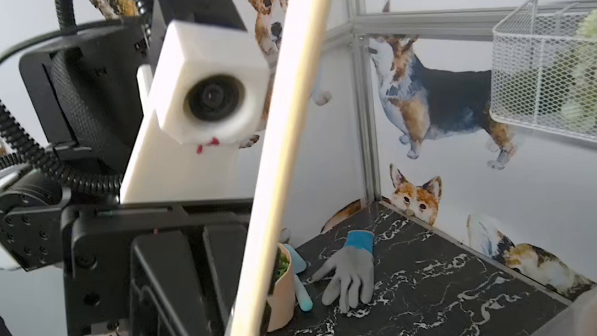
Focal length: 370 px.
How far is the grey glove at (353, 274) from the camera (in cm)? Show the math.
Real size ≈ 11.2 cm
Opposite edges: (332, 255), (372, 290)
Size in pixels = √((372 − 332)² + (290 − 255)²) = 53 px
Depth = focal length × real size ÷ size in pixels = 370 × 11.2 ÷ 53 = 78.2 cm
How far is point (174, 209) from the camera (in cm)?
16.3
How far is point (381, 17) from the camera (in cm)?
72.2
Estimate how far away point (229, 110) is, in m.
0.124
